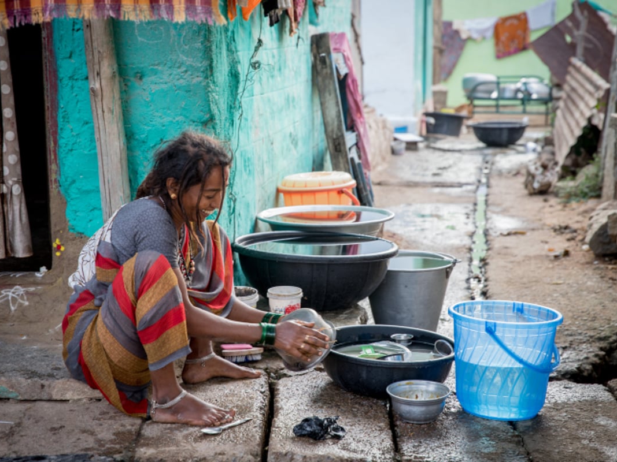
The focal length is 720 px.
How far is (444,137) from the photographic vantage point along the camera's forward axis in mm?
14226

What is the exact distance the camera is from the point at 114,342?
112 inches

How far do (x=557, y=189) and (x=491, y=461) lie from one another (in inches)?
267

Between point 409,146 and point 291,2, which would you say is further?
point 409,146

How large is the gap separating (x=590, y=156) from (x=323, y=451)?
7.93 meters

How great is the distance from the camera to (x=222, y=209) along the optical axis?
13.3 feet

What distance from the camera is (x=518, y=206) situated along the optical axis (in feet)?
27.7

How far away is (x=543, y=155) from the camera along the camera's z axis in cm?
1089

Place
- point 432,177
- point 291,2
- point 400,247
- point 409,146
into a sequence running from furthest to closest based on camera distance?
point 409,146 → point 432,177 → point 400,247 → point 291,2

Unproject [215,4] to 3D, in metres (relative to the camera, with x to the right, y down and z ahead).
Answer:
(-0.42, -1.02, 3.25)

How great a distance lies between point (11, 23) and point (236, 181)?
158 centimetres

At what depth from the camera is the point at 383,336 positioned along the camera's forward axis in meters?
3.57

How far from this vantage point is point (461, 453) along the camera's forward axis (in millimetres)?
2796

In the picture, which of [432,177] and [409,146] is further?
[409,146]

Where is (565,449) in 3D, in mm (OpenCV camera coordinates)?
(1010, 861, 2858)

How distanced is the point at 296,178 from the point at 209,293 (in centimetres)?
227

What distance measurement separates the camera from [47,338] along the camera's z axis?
12.5ft

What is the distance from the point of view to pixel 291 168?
20.1 feet

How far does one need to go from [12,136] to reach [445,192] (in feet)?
20.7

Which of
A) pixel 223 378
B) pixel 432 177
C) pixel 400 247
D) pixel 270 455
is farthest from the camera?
pixel 432 177

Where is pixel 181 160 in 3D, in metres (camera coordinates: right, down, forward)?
(-0.51, -0.28, 2.89)

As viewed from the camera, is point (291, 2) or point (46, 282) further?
point (291, 2)

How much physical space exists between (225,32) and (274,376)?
1.85 metres
